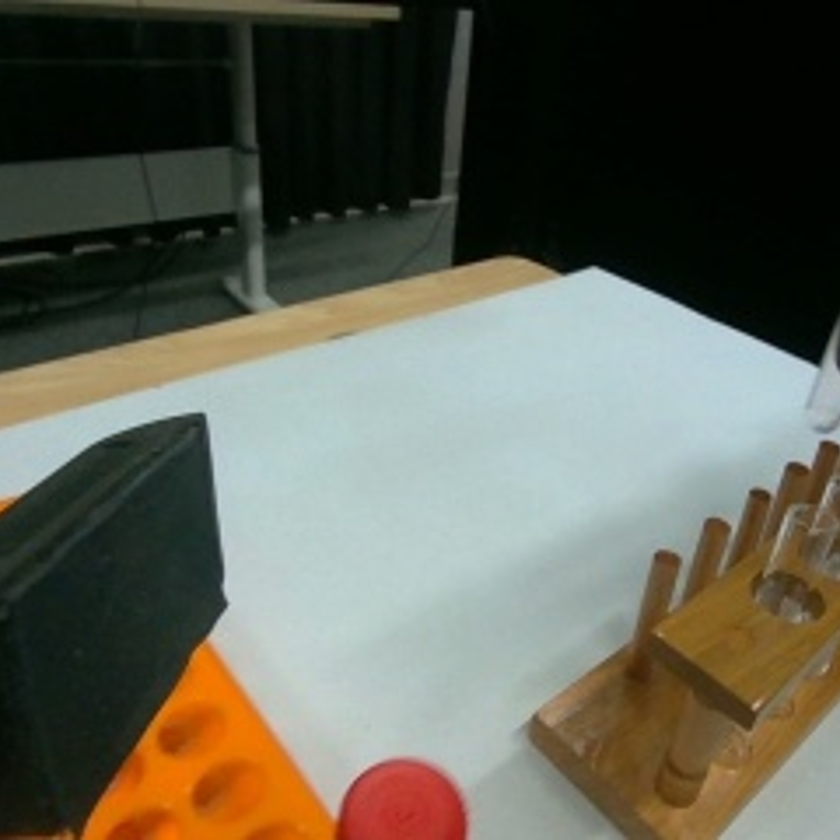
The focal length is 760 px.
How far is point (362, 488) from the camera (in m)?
0.39
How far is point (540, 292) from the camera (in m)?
0.64
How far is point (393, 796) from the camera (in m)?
0.12
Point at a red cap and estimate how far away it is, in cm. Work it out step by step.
Location: (400, 799)
Edge pixels: (344, 799), (460, 799)
Apparent size = 460 − 344 = 116 px
Actual size ≈ 1.8 cm
Depth = focal length × actual size ÷ apparent size = 760 × 1.8 ÷ 116 = 11.8 cm
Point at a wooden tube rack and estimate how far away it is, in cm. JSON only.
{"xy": [684, 757], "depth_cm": 23.4}
